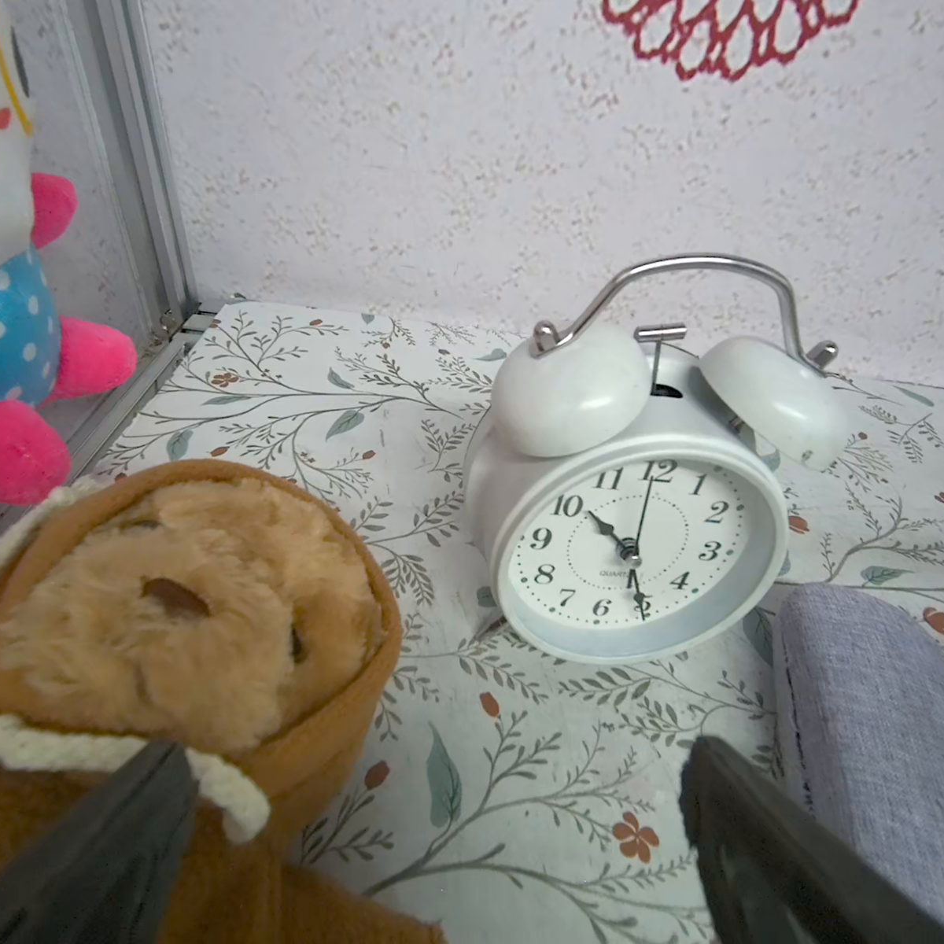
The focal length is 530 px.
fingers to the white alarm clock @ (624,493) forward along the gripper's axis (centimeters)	9.0
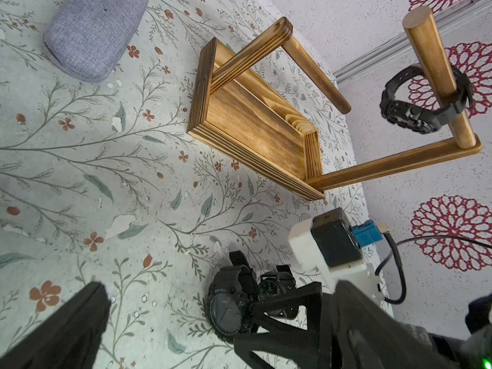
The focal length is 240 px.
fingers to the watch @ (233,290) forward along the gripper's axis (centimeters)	10.5
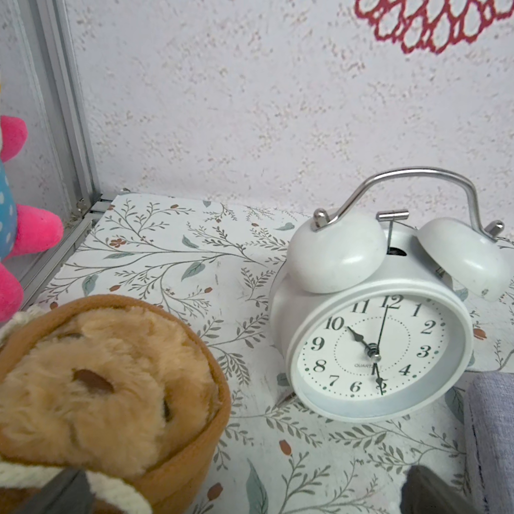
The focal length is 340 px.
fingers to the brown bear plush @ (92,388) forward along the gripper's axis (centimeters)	3.8
